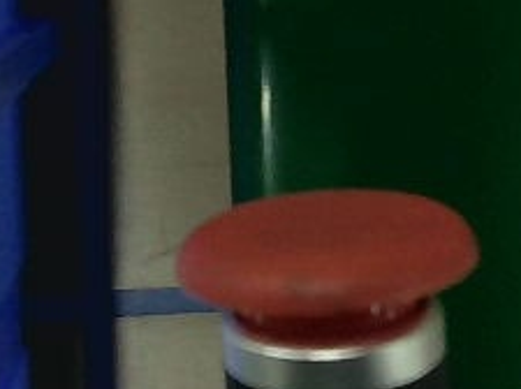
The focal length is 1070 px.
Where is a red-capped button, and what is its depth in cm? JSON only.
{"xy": [313, 260], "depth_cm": 14.7}
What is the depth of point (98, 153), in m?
0.37
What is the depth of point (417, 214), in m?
0.17
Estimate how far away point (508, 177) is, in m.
0.30
